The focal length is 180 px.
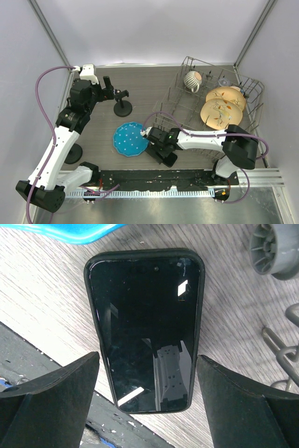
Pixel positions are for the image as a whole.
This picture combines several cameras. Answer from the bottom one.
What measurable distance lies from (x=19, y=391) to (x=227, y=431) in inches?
3.69

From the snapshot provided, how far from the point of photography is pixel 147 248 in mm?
116

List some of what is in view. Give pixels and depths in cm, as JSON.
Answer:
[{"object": "rack wheel", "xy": [274, 247], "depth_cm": 8.3}, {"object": "black phone", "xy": [145, 317], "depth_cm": 13.1}]

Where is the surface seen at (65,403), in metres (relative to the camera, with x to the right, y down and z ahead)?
(-0.043, 0.034, 0.091)

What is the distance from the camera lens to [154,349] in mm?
146

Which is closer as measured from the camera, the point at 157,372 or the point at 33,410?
the point at 33,410

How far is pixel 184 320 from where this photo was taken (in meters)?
0.13

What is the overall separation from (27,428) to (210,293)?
12.7 centimetres

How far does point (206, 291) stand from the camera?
13.0cm

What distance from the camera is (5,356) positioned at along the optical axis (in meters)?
0.17

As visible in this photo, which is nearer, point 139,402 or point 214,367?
point 214,367

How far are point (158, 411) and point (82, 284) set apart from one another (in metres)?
0.14

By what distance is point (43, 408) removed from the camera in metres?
0.07

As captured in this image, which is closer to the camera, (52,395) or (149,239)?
(52,395)

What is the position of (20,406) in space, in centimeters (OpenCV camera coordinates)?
(-4.3, 2.4, 6.1)

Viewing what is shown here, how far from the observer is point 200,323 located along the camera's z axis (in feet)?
0.47

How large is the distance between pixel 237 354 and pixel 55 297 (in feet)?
0.51

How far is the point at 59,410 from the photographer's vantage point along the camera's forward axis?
0.281 ft
